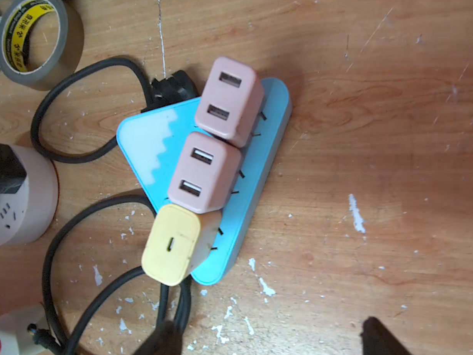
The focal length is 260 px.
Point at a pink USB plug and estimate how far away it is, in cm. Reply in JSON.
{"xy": [232, 97], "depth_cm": 14.4}
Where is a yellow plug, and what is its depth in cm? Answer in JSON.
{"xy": [180, 241], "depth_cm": 14.9}
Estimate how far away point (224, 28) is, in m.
0.24
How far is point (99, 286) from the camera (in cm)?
26.1
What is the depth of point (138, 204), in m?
0.25
